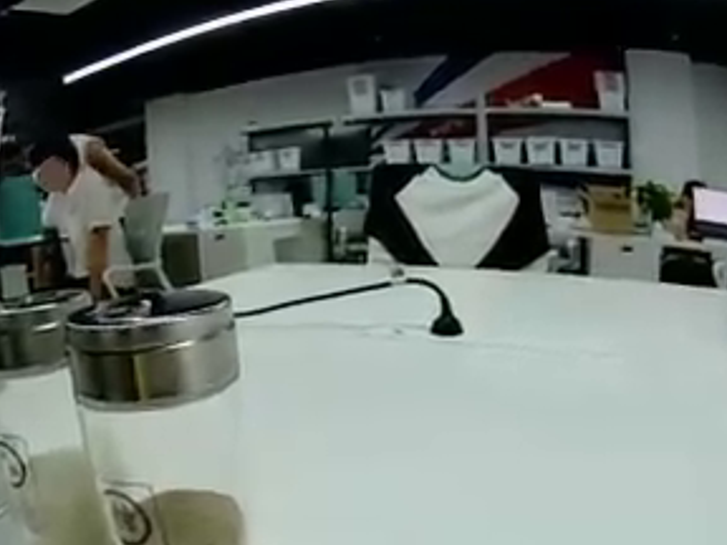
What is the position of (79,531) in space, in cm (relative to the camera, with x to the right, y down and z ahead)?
(-11.5, 10.2, 17.5)

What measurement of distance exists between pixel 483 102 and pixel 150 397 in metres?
5.262

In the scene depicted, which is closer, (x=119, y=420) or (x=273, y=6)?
(x=119, y=420)

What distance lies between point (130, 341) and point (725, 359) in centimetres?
59.8

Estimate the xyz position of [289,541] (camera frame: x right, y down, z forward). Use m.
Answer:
(-0.032, 0.121, 0.218)

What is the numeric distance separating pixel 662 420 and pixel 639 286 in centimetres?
72.3

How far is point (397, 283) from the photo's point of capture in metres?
0.937

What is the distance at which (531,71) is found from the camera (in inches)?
188.33

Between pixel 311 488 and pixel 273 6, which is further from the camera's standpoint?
pixel 273 6

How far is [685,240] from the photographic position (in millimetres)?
2560

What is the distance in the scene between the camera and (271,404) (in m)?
0.391

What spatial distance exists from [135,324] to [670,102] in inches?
211.92

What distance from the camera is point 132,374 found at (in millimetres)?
130

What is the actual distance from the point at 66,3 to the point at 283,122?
9.499 ft

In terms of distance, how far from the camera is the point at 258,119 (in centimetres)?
561.8

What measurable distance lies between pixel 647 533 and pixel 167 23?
15.167ft

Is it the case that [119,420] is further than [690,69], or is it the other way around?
[690,69]

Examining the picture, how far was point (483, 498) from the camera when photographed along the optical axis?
0.255 meters

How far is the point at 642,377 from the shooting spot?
44.1 cm

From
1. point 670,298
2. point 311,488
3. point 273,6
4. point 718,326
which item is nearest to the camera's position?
point 311,488

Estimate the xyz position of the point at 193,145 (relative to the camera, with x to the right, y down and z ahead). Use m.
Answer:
(-1.903, -1.528, 5.842)

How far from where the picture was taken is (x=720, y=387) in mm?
410

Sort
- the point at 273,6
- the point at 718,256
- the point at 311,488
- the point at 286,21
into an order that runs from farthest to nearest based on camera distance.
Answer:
the point at 286,21, the point at 273,6, the point at 718,256, the point at 311,488
